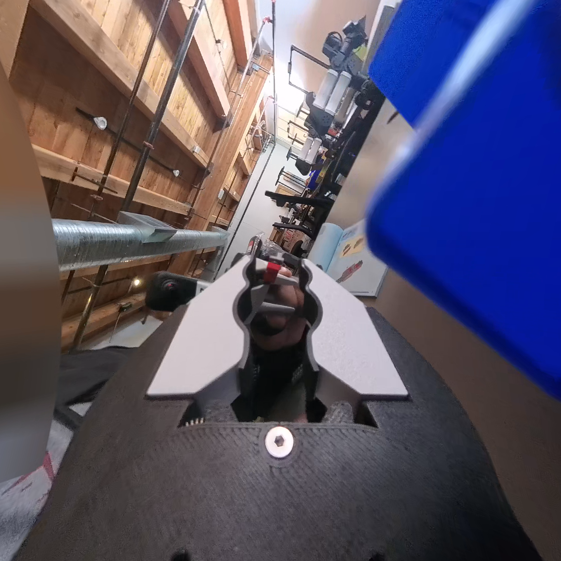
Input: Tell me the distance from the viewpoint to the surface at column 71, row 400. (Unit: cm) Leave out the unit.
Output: 25
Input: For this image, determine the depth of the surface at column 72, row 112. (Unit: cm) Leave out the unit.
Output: 250
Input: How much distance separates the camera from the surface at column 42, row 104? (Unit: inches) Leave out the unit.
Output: 88
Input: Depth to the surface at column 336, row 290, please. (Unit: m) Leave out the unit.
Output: 0.10
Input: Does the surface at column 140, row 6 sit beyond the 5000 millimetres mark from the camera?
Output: no
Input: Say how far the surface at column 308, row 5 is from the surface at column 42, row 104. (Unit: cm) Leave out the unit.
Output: 405
